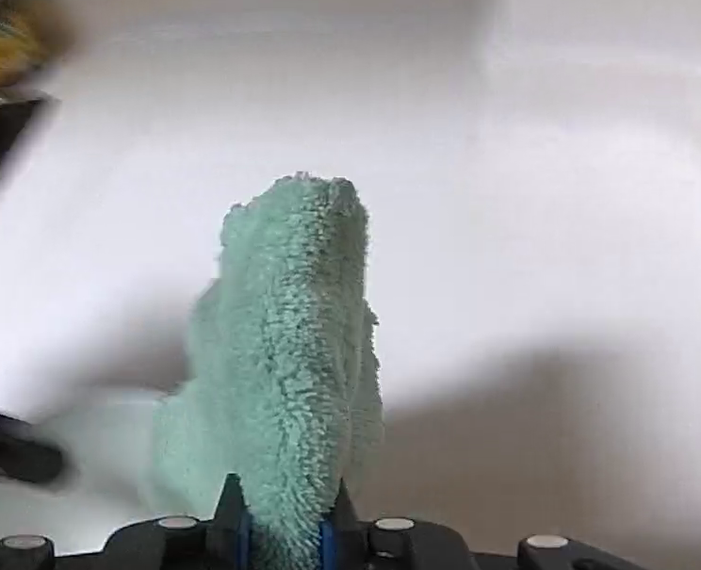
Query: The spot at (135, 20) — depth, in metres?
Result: 0.615
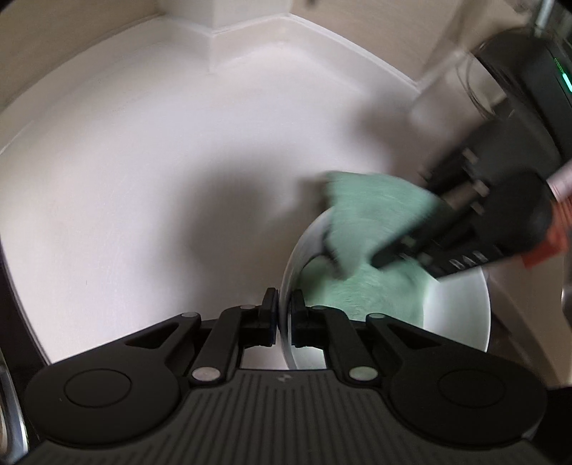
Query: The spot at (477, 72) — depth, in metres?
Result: 0.511
